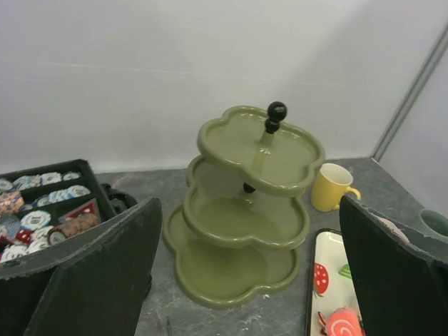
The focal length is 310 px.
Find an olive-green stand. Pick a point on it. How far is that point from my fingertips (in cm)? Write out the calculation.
Where the fingertips would meet: at (248, 204), depth ≈ 14.9 cm
Olive-green stand: at (236, 227), depth ≈ 48.7 cm
Forward = object depth − fingertip depth = 48.7 − 14.9 = 33.8 cm
Right of the fingertips ≈ -2.4 cm
Down from the fingertips ≈ 7.8 cm
Distance = √(forward² + right² + down²) = √(33.8² + (-2.4)² + 7.8²) = 34.8 cm
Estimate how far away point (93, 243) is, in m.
0.090
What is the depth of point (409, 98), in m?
0.951
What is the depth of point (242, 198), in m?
0.535
